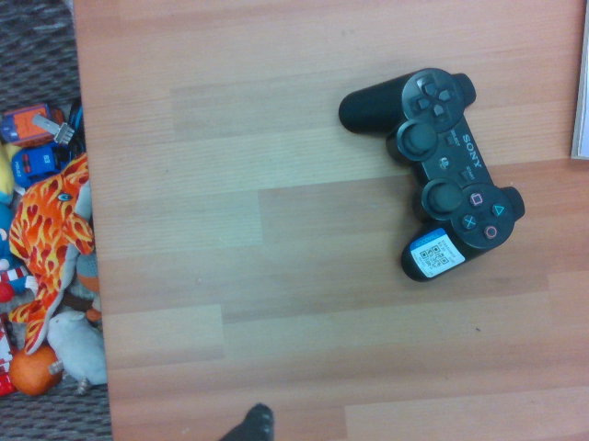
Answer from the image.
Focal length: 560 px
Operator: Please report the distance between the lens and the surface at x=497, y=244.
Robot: 39.1 cm.
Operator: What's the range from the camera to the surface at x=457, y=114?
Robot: 39.6 cm.
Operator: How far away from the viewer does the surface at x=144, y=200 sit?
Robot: 44.3 cm.
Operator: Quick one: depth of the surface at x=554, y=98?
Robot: 43.5 cm.
